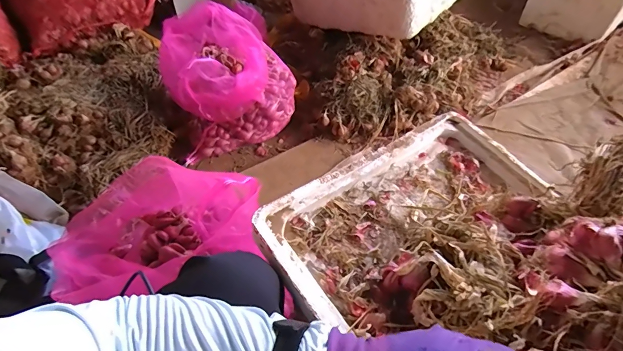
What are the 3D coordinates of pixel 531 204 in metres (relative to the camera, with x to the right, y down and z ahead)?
(0.287, 0.039, 0.471)

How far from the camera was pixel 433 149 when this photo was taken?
60.5cm

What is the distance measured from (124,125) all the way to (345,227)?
2.534 ft

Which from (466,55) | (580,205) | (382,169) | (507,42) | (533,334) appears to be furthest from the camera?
(507,42)

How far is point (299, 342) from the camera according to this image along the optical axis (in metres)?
0.286

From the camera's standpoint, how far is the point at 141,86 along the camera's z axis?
42.68 inches

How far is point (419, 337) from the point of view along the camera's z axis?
280 mm

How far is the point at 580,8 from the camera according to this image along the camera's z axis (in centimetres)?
142.8

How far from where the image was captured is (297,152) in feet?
3.603

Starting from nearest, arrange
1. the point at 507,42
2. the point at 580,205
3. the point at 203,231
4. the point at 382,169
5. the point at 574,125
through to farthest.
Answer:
the point at 580,205
the point at 382,169
the point at 203,231
the point at 574,125
the point at 507,42

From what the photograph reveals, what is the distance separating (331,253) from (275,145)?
0.707 meters

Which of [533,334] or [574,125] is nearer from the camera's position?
[533,334]

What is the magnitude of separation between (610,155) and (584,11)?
136.1 cm

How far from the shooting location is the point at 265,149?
111.1cm

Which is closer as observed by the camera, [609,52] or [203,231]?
[203,231]

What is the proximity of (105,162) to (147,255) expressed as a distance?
358mm

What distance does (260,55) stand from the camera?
0.954m

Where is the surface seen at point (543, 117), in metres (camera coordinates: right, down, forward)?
(0.747, -0.183, 1.177)

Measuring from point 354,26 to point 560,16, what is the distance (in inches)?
33.33

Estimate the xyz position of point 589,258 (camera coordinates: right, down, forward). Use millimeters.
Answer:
(277, 84, 359)

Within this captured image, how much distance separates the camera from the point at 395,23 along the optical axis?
1.247m

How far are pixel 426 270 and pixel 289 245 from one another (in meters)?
0.168

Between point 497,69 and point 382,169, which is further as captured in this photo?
point 497,69
